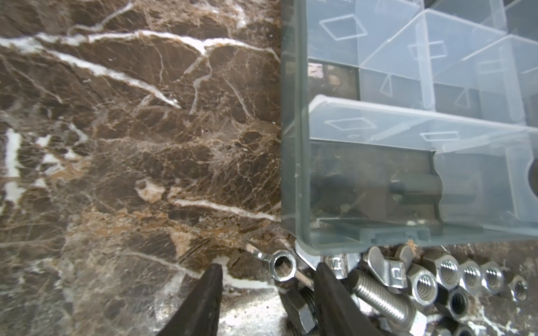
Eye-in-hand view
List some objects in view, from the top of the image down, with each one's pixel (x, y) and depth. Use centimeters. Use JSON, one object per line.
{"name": "silver hex nut", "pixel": [444, 267], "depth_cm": 15.4}
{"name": "silver hex nut", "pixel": [471, 275], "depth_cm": 15.7}
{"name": "silver hex nut", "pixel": [422, 288], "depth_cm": 14.9}
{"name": "silver hex nut", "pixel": [454, 303], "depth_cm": 15.1}
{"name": "silver threaded bolt", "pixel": [395, 308], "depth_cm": 12.9}
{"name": "silver hex nut", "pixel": [300, 314], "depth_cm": 11.0}

